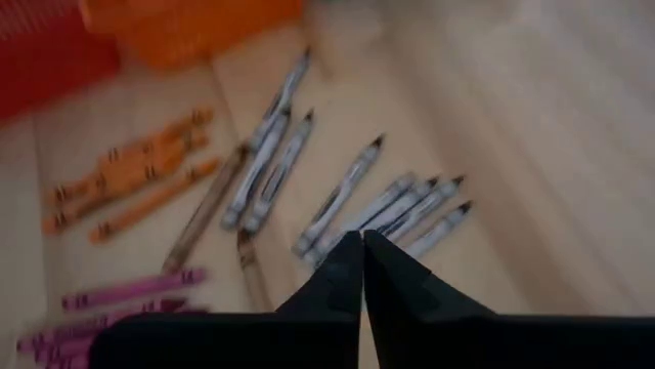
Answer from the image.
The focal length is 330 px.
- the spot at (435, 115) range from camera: 0.226 m
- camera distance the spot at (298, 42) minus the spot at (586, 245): 0.073 m
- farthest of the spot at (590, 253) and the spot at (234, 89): the spot at (234, 89)
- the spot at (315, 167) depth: 0.216 m
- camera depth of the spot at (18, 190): 0.224 m
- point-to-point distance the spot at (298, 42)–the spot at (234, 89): 0.063 m
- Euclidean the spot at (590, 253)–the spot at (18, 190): 0.363 m
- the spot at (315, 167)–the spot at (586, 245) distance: 0.165 m
